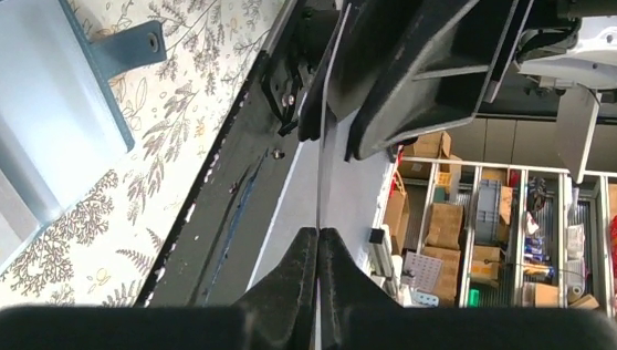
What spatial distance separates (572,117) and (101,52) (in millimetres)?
1079

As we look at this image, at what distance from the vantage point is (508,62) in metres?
0.205

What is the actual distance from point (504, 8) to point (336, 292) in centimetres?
14.1

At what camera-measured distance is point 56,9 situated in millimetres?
226

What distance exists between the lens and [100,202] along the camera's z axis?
0.275 metres

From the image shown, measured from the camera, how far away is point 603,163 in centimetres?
420.3

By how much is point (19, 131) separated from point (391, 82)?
0.167m

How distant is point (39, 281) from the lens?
242 mm

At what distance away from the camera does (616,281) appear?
11.550ft

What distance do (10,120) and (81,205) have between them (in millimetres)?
68

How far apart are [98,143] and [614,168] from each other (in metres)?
4.904

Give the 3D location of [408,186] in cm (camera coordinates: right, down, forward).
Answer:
(94.1, 10.8, 442.7)

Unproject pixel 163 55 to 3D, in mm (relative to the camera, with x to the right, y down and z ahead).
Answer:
(-77, -63, 254)

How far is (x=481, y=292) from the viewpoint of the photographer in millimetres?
3848

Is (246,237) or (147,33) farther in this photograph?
(246,237)

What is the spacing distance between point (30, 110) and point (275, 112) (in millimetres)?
266

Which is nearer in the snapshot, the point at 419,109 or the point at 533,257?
the point at 419,109

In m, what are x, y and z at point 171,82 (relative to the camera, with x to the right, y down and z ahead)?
(-0.092, -0.063, 0.325)

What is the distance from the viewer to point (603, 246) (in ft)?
12.103

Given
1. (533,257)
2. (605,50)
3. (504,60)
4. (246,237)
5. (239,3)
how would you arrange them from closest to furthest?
1. (504,60)
2. (605,50)
3. (239,3)
4. (246,237)
5. (533,257)

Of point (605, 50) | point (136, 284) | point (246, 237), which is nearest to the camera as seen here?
point (136, 284)

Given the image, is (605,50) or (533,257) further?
(533,257)

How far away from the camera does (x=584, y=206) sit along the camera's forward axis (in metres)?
4.041
